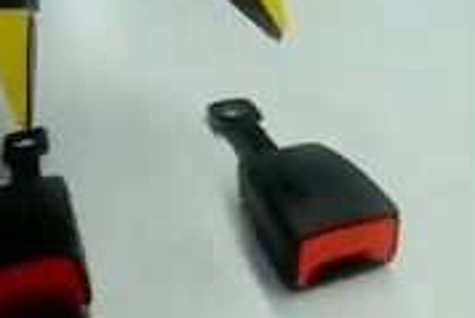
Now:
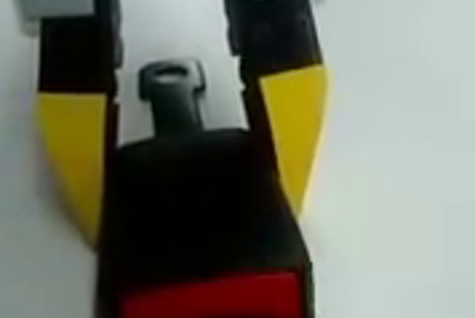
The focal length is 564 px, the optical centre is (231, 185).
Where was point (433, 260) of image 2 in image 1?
[451, 212]
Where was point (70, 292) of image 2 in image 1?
[230, 259]
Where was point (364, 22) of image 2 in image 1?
[355, 68]
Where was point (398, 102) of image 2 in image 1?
[398, 121]
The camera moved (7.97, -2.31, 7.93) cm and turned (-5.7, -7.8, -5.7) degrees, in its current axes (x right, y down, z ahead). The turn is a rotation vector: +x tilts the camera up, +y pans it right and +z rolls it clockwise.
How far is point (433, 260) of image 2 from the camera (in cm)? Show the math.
Same point in image 1: (451, 212)
Lens distortion: too large to triangulate
Depth ≈ 16.7 cm
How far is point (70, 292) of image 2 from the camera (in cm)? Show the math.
Same point in image 1: (230, 259)
Lens distortion: too large to triangulate
Depth ≈ 16.4 cm
